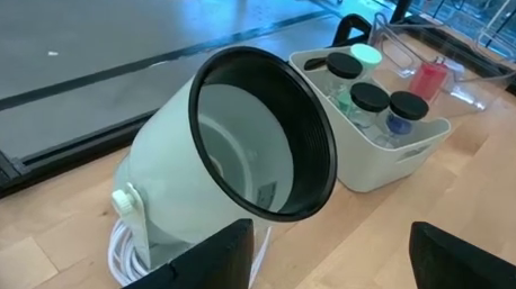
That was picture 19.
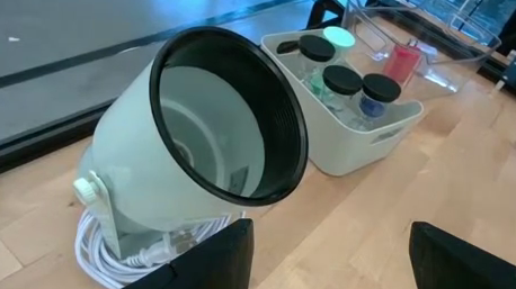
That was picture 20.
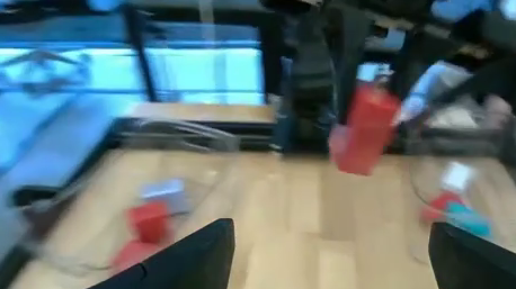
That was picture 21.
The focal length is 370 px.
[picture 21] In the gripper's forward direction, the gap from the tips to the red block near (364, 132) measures 16 centimetres.
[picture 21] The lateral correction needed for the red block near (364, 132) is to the right.
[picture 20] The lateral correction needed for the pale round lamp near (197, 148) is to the left.
